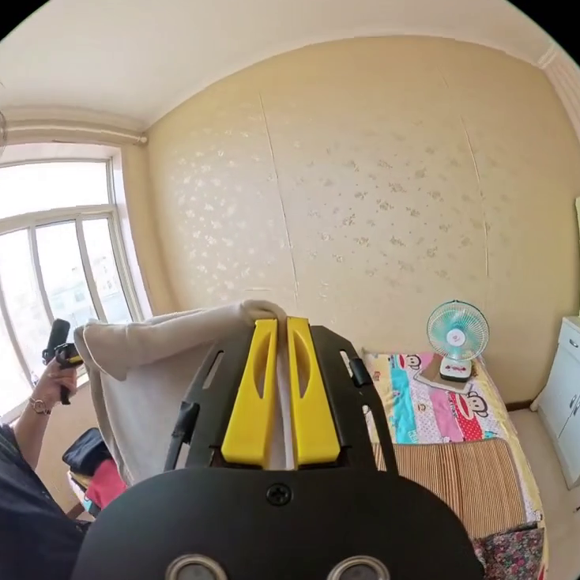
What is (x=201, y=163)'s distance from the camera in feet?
5.988

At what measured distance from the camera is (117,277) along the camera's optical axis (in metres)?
1.948

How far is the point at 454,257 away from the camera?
1295 mm

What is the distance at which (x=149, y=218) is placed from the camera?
2.117 m

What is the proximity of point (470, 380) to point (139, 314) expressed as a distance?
302.1cm

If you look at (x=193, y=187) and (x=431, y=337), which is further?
(x=193, y=187)

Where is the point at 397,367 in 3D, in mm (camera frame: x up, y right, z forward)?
(-537, 787, 1426)

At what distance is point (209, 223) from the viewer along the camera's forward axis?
6.357 ft

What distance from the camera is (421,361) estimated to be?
1426 millimetres

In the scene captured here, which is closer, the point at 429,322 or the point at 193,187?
the point at 429,322

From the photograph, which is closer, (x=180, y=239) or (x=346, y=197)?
(x=346, y=197)

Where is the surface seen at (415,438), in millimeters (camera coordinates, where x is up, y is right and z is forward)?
(-695, 629, 822)

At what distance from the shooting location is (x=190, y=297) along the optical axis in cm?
223.0

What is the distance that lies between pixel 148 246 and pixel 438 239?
2.646 meters

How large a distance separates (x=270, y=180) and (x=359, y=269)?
95.5 cm

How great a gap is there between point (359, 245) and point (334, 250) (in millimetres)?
187

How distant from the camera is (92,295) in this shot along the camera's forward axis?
1.645m

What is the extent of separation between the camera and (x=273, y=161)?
5.229 feet

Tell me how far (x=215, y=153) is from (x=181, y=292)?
1.466 meters

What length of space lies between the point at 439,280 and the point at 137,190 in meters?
2.967

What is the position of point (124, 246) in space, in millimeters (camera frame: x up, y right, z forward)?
(529, -1783, 1992)
